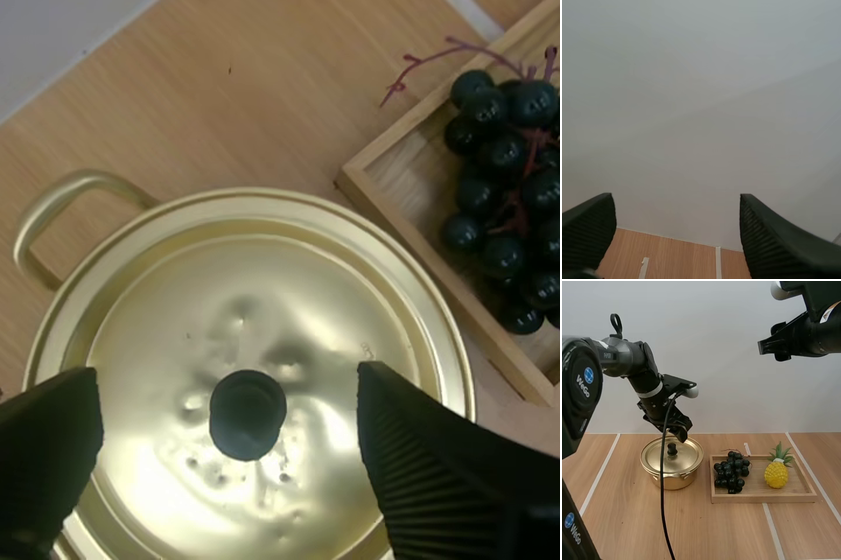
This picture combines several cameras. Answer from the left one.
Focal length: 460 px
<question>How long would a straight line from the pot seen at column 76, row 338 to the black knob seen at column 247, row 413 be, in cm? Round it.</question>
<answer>About 8 centimetres apart.</answer>
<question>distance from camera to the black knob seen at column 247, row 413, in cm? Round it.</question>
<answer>Roughly 15 centimetres.</answer>
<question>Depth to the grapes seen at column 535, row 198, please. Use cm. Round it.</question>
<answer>Around 20 centimetres.</answer>
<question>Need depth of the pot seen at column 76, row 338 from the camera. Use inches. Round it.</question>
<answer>The depth is 7 inches.</answer>
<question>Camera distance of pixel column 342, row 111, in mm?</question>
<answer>It's roughly 258 millimetres from the lens.</answer>
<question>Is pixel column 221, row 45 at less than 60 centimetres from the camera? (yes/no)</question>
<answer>Yes.</answer>
